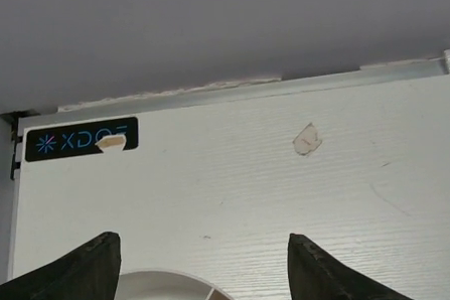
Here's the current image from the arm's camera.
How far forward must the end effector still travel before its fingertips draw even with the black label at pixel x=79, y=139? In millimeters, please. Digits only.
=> 200
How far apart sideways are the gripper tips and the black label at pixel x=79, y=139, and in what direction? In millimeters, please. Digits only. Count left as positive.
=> +127
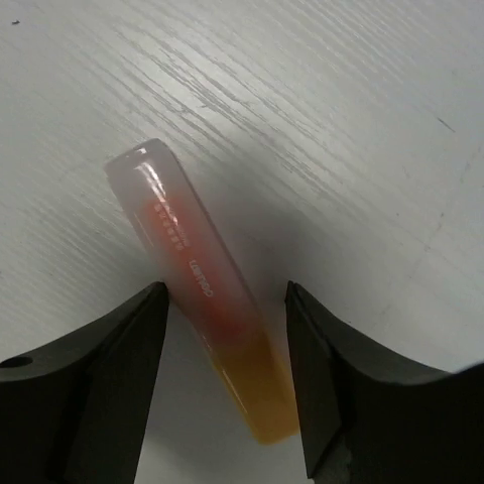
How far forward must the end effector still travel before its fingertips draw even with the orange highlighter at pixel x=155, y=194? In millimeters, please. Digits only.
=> 21
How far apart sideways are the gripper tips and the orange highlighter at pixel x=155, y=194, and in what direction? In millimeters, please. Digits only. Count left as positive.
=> +24
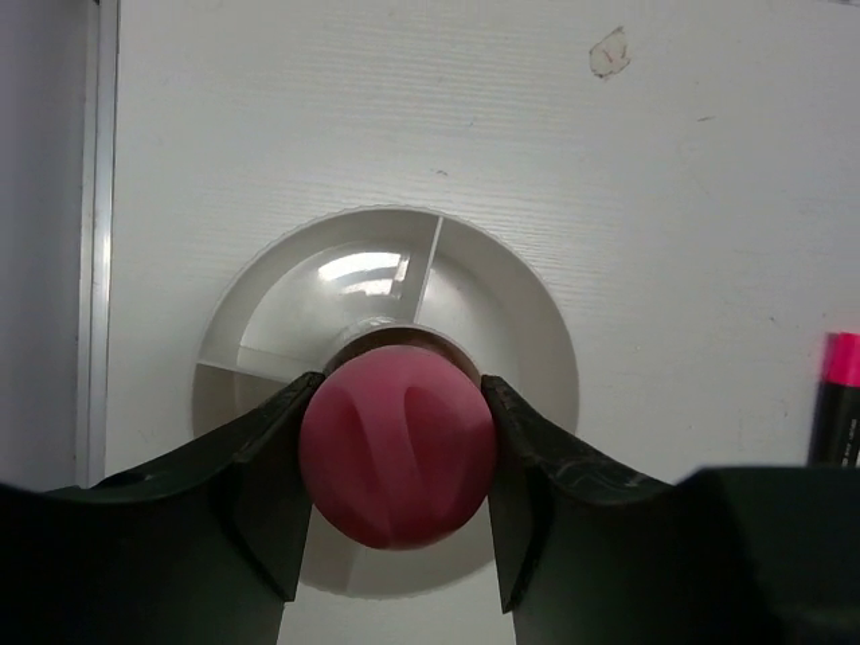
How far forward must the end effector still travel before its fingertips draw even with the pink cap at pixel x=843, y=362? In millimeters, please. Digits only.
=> 110
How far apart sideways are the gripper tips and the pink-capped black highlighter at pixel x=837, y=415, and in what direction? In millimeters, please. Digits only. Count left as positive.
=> -263
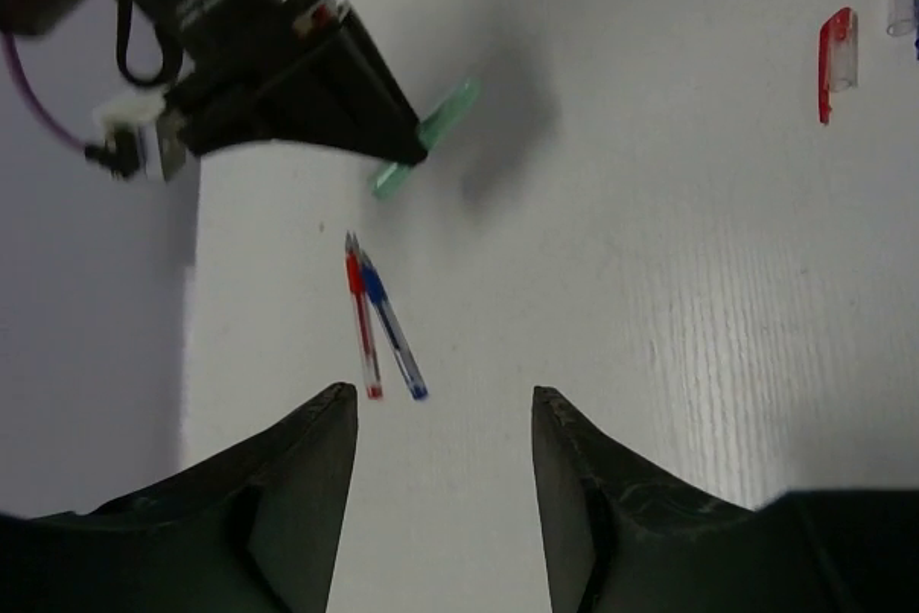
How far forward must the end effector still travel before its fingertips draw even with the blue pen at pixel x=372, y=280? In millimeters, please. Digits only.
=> 231
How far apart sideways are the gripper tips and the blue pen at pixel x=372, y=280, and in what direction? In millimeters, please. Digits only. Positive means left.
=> +65
